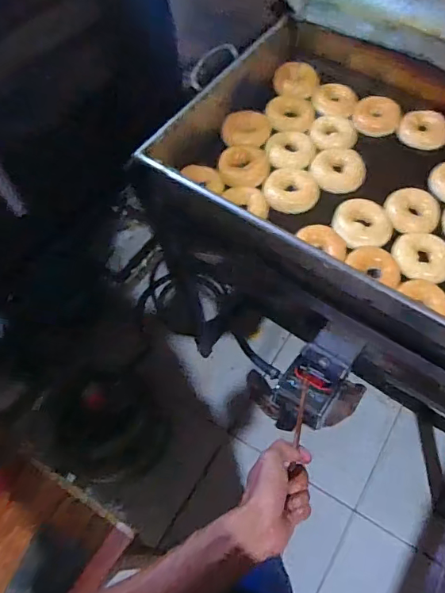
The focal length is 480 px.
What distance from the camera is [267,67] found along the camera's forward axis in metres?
0.916

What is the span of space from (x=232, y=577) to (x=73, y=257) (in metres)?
0.939

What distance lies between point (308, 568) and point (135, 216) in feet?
3.562

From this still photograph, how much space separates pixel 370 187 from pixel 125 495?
0.939 m

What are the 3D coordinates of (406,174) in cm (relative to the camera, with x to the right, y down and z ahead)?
(33.9, -22.4, 84.1)

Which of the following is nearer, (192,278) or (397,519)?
(397,519)

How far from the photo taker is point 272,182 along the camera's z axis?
0.831 metres

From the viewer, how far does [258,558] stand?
1.453 feet

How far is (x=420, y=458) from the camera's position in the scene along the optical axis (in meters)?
1.274

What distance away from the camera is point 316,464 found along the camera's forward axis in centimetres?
133.4

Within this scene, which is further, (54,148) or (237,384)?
(237,384)

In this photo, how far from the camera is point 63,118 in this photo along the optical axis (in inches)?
36.86

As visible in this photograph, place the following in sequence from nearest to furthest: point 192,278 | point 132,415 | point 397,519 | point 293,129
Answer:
point 293,129 < point 132,415 < point 397,519 < point 192,278

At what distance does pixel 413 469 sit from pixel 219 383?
60.7cm

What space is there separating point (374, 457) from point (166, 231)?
34.74 inches

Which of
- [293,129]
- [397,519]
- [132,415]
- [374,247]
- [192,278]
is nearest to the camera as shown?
[374,247]

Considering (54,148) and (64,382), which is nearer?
(54,148)

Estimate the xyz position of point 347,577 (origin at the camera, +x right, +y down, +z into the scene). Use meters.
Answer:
(0.325, 0.723, 1.224)

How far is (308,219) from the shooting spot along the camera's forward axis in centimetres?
80.5

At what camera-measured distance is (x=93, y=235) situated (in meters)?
1.263

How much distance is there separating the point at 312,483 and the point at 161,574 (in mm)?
991

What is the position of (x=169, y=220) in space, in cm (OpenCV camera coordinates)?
(-15.3, -22.5, 142.0)

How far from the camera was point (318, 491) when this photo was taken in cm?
130.9
